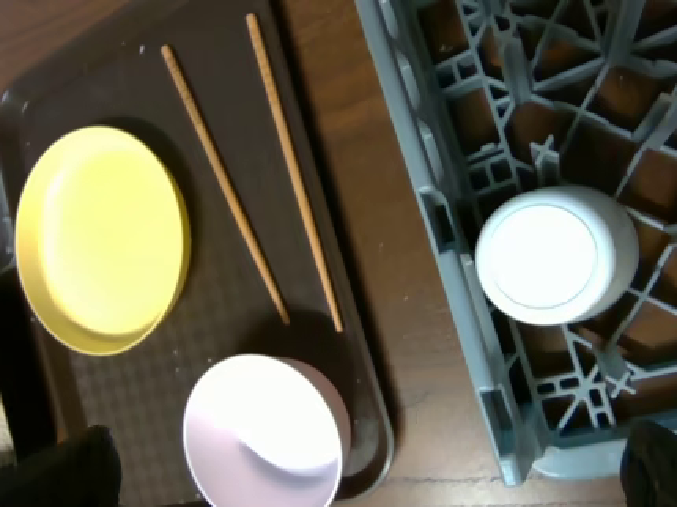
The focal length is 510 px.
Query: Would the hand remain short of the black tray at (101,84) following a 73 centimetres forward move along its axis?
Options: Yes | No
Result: No
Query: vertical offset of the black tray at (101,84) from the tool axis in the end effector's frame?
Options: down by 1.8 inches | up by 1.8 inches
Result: up by 1.8 inches
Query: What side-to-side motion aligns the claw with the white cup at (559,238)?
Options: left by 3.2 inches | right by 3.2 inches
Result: right by 3.2 inches
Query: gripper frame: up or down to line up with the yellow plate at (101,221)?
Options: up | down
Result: down
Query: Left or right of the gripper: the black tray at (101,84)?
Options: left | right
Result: left
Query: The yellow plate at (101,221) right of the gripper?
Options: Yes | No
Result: No
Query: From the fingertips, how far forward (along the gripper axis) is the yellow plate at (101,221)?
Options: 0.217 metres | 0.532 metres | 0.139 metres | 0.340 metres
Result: 0.340 metres
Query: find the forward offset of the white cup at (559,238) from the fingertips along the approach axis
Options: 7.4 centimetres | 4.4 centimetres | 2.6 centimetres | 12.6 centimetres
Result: 12.6 centimetres
